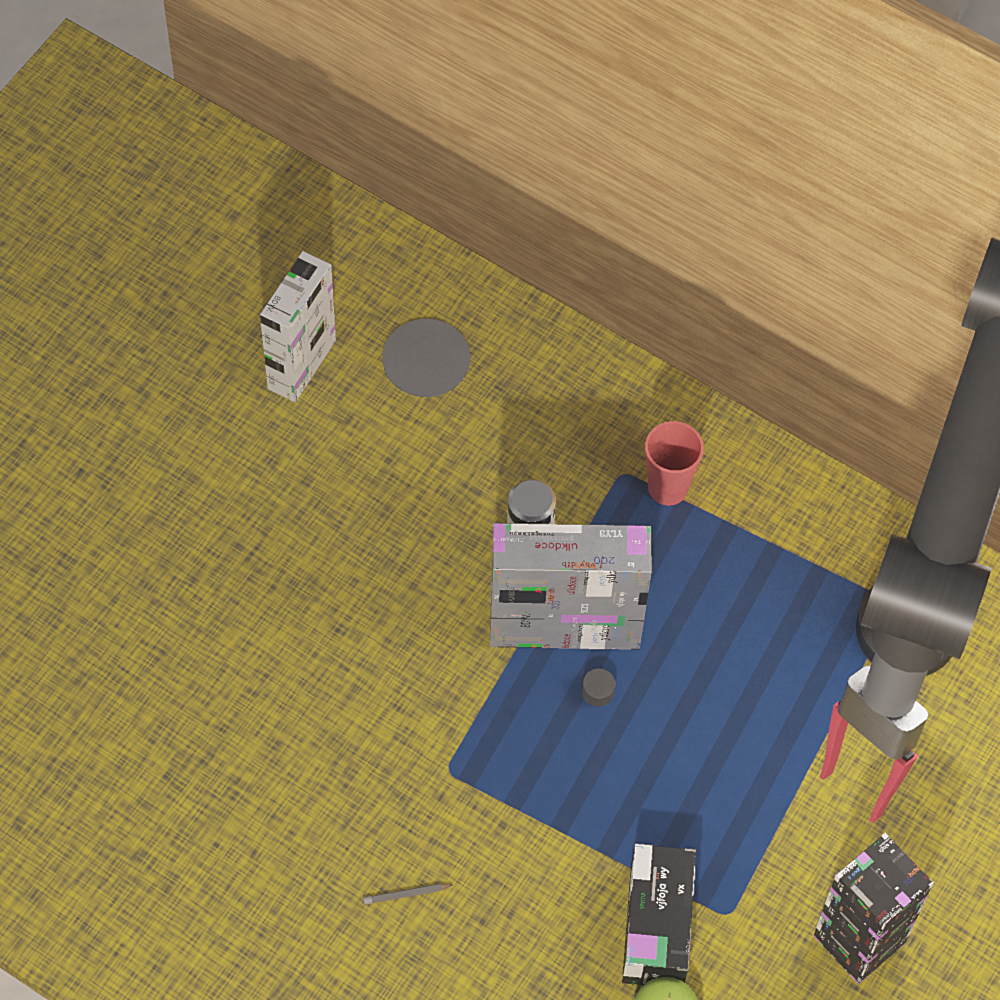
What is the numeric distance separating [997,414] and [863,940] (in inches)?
24.87

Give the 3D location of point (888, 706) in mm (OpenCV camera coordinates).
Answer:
(371, 197, 2780)

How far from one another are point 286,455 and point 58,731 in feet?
1.390

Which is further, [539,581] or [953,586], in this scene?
[539,581]

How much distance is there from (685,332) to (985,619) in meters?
0.674

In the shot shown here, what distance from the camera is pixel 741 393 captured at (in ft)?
12.599

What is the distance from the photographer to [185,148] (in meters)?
3.581

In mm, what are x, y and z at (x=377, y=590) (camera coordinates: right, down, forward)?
(-140, 103, 3318)

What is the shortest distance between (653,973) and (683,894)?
0.089 m

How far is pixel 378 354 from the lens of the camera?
3456 mm

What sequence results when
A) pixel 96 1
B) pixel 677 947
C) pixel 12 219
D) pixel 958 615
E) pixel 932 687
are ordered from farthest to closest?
pixel 96 1
pixel 12 219
pixel 932 687
pixel 677 947
pixel 958 615

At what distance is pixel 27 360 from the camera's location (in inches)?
135.55

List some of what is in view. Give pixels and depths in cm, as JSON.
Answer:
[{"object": "coaster", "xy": [426, 358], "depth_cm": 345.0}]

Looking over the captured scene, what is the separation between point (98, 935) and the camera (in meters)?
3.128

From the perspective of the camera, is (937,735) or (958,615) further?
(937,735)

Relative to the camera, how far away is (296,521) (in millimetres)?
3355

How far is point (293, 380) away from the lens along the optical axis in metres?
3.376

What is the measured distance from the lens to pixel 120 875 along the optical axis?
3.159m
